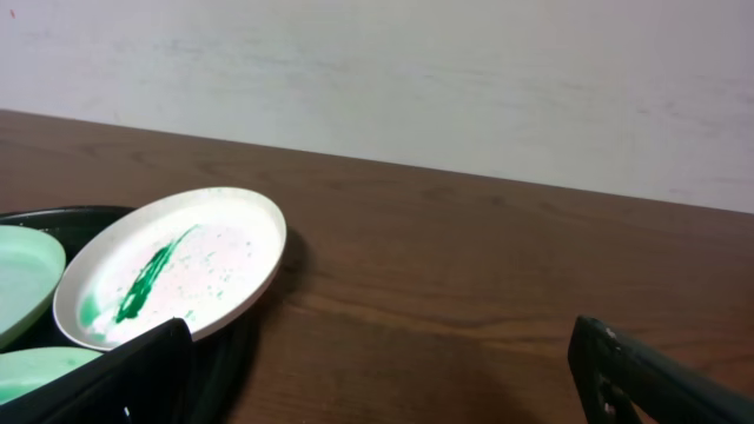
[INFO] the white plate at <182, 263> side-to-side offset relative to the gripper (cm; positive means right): -16.9
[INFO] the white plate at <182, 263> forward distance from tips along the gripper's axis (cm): 21.0
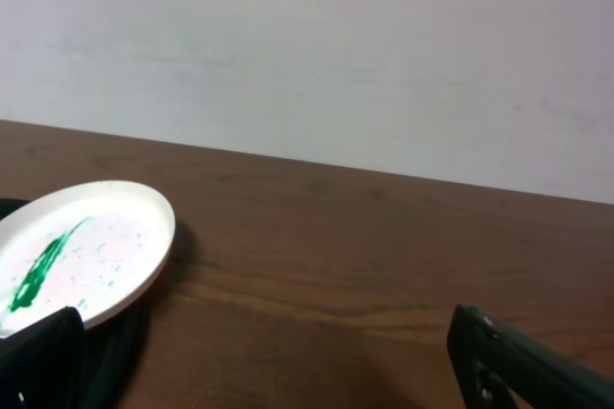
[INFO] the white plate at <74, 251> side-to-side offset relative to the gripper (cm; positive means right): -16.9
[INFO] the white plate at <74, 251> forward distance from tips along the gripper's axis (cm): 21.2
